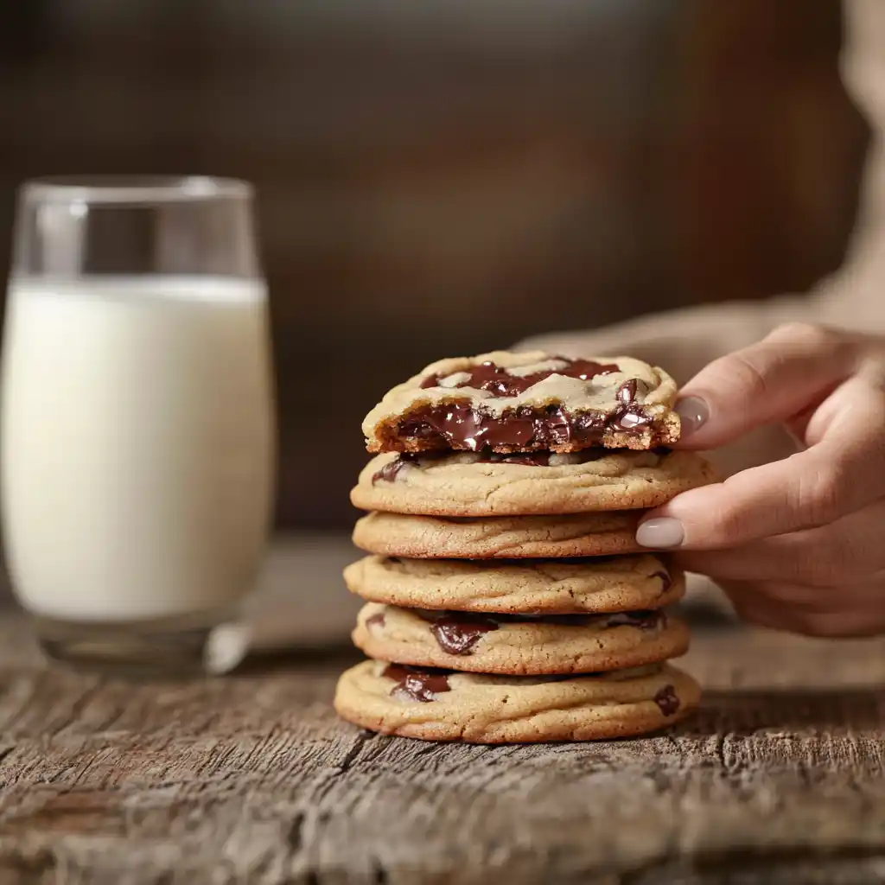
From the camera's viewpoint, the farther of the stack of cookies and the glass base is the glass base.
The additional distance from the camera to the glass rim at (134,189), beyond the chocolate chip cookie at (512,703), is 132 mm.
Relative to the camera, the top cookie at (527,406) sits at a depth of 467 mm.
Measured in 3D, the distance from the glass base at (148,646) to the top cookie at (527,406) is 183 mm.
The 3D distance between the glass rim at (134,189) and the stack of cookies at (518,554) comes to 205 mm.
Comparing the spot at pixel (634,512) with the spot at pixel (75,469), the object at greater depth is the spot at pixel (75,469).
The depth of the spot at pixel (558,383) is 473 mm.
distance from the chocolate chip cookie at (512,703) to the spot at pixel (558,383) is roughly 75 mm
